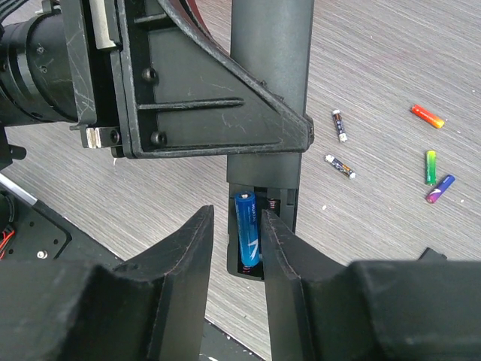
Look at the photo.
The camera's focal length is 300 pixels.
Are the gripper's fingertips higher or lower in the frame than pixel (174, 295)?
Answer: Higher.
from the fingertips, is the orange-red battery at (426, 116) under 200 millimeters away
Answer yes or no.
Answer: No.
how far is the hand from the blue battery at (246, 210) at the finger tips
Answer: ~0.6 centimeters.
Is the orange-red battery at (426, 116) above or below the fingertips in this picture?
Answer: Above.
